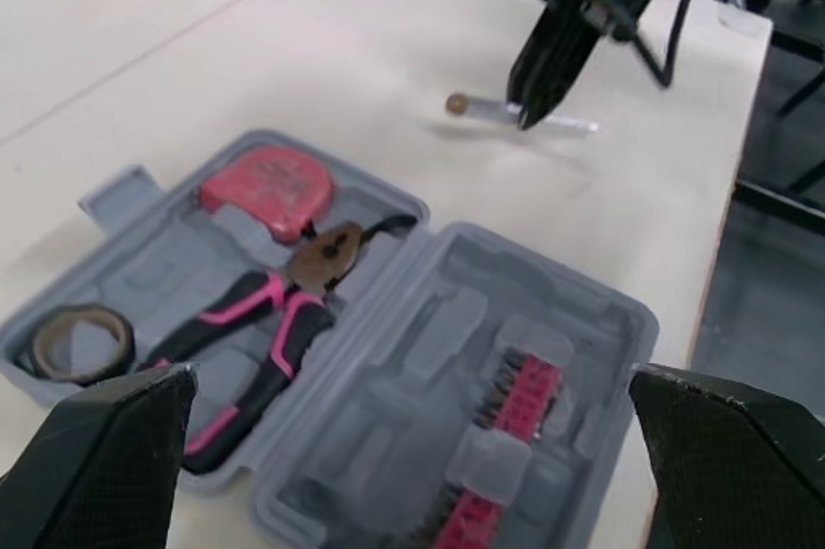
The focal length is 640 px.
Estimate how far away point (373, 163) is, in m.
0.394
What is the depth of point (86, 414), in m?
0.073
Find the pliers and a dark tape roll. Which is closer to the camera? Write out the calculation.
Pliers: pixel (293, 289), depth ≈ 30.5 cm
Dark tape roll: pixel (55, 328), depth ≈ 27.7 cm
Compare the depths: 27.7 < 30.5
Closer: dark tape roll
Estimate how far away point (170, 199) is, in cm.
32.6
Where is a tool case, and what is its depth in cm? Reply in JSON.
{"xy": [352, 454], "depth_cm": 26.2}
